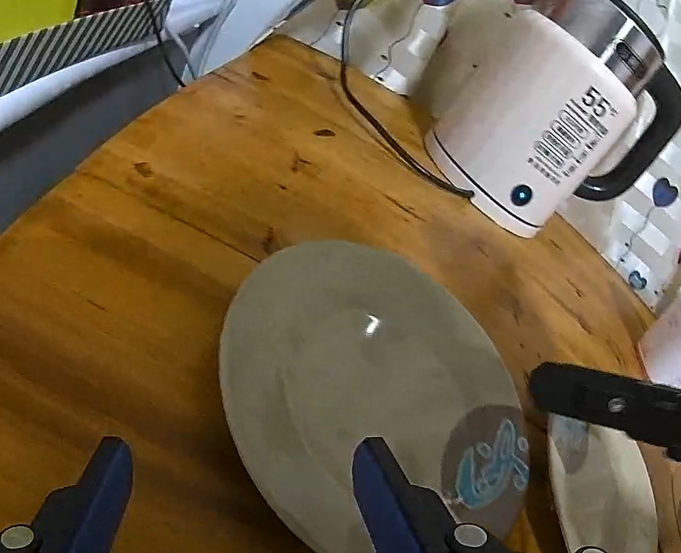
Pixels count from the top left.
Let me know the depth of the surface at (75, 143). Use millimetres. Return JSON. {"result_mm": 310}
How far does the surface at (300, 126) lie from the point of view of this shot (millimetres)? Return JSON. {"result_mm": 313}
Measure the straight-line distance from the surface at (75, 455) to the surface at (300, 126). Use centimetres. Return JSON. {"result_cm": 26.4}
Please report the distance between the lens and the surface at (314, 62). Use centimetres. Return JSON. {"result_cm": 44.0}
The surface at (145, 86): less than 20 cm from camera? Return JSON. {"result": false}
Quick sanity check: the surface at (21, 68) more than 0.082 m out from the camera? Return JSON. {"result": true}
